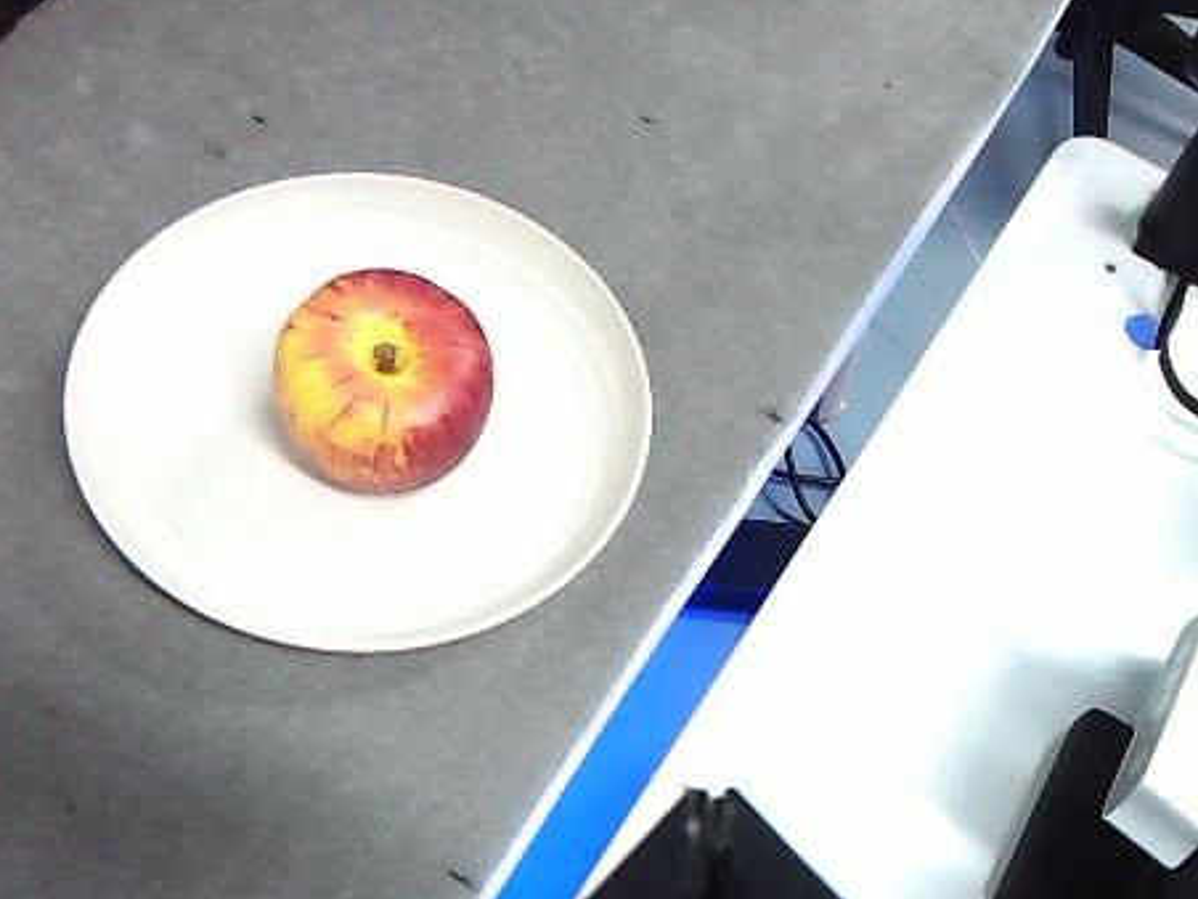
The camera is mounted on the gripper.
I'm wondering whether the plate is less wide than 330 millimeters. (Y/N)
Y
